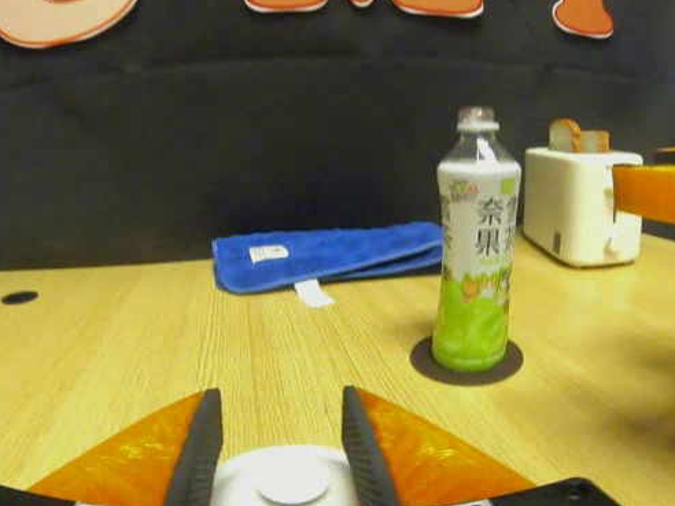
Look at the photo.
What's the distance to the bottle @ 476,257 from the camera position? 30.1cm.
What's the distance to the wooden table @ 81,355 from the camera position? 36.2cm.
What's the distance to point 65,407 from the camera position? 27.7cm.
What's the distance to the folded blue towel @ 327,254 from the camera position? 59.2cm.
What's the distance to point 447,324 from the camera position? 33.6cm.
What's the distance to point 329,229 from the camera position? 65.2cm.
